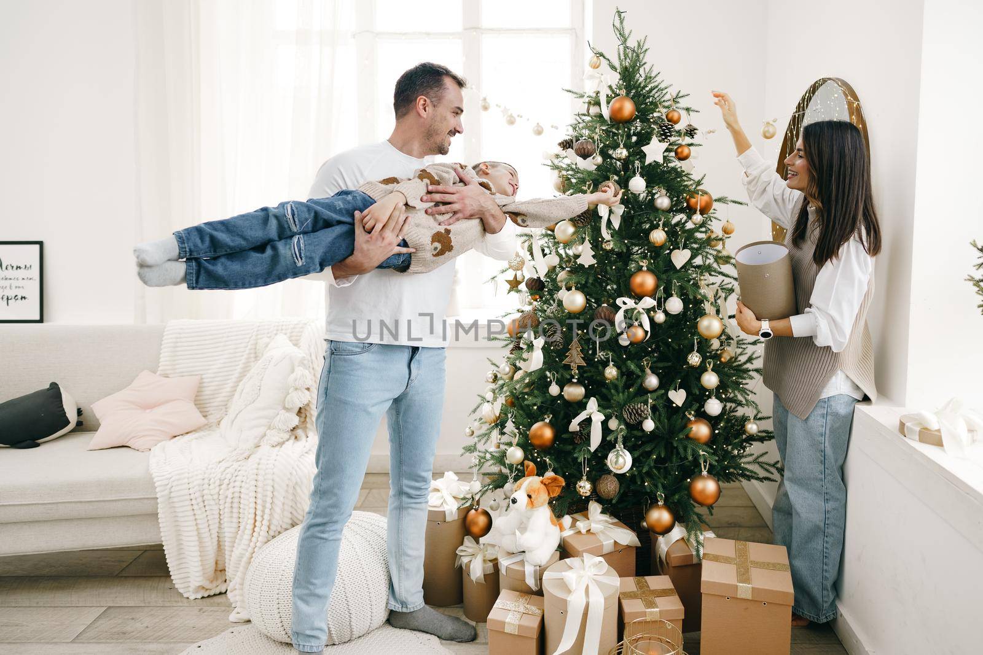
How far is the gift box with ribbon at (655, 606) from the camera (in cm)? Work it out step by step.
Opposite edges: (619, 607), (684, 607)
True size ≈ 17.1 cm
Apparent size = 684 − 619 = 65 px
Focal length ≈ 640 px
Depth = focal length × true size ÷ apparent size = 640 × 17.1 ÷ 65 = 168.4 cm
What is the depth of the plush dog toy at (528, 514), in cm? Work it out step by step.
Opposite edges: (549, 472), (508, 556)
True size ≈ 27.4 cm
Apparent size = √((549 − 508)² + (556 − 472)²) = 93 px
Depth = focal length × true size ÷ apparent size = 640 × 27.4 ÷ 93 = 188.6 cm
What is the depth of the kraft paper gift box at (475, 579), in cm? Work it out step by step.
Opposite edges: (472, 537), (476, 622)
True size ≈ 26.6 cm
Apparent size = √((476 − 472)² + (622 − 537)²) = 85 px
Depth = focal length × true size ÷ apparent size = 640 × 26.6 ÷ 85 = 200.3 cm
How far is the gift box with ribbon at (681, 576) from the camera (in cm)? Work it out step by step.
Opposite edges: (654, 535), (697, 631)
True size ≈ 31.5 cm
Apparent size = √((697 − 654)² + (631 − 535)²) = 105 px
Depth = focal length × true size ÷ apparent size = 640 × 31.5 ÷ 105 = 192.0 cm
